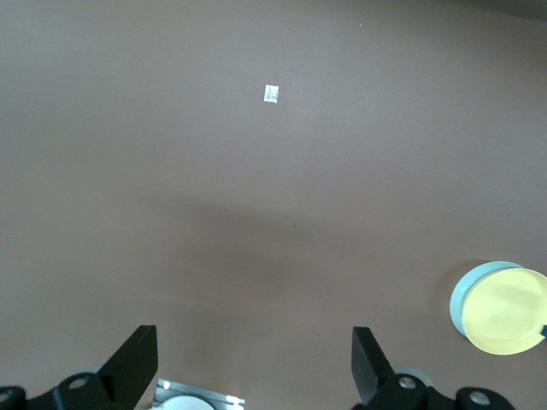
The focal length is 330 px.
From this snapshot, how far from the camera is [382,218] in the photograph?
0.640 m

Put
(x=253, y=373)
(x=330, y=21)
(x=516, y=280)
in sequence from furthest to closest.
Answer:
(x=253, y=373) → (x=516, y=280) → (x=330, y=21)

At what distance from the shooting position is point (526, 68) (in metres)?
0.577

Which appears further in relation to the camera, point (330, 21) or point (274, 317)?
point (274, 317)

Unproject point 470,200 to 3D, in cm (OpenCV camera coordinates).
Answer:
(37.1, -1.6, 62.8)

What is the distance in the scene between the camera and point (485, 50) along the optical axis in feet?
1.878

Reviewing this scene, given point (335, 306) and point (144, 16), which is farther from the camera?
point (335, 306)

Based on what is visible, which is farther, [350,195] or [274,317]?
[274,317]

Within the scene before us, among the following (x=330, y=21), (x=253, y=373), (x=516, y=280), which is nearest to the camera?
(x=330, y=21)

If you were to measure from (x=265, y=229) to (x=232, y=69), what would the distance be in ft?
0.985

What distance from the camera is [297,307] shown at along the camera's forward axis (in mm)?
684

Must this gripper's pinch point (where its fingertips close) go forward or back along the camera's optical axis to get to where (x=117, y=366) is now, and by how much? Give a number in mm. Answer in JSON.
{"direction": "back", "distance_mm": 49}

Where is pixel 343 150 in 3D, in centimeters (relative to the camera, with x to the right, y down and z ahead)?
(12.4, -10.8, 61.5)

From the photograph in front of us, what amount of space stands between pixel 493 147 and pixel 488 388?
51.7 cm

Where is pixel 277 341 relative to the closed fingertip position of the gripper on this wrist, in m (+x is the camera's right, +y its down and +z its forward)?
(0.013, 0.219, 0.537)

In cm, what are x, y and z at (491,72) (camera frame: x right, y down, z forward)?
(38.1, -24.1, 58.0)

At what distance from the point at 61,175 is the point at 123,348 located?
634mm

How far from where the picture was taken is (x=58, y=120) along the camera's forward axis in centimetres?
61.5

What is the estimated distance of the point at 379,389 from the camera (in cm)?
10.6

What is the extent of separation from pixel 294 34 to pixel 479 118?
0.366 meters

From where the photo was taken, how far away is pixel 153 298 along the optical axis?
2.257ft

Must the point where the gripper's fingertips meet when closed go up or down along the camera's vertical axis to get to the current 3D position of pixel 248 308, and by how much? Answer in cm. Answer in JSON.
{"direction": "down", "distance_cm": 14.6}

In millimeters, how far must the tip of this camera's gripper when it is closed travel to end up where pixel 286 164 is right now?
482

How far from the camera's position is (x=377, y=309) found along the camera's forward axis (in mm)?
682

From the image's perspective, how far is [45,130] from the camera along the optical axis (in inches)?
24.39

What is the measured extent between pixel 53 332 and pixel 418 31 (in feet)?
3.091

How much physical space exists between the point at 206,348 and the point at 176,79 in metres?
0.548
